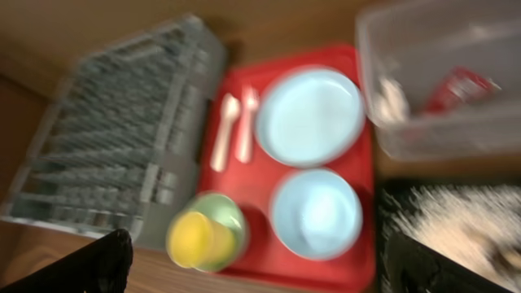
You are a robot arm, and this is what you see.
If the gripper moves 10 cm in the direction it points, is it still short of the blue bowl at (315, 204), or not?
=> Yes.
How much further along its pointing direction must the tool tip go to reach the level of the red wrapper in centimetres?
=> 29.8
Could you estimate how far the pale blue plate at (310, 121) is from the fingertips of the gripper in centimetres?
=> 38.3
Which way is the red wrapper from the fingertips, left or right, and how far in centimetres?
=> right: 28.8
Is the blue bowl at (315, 204) leftwards compared to the claw?
=> No.
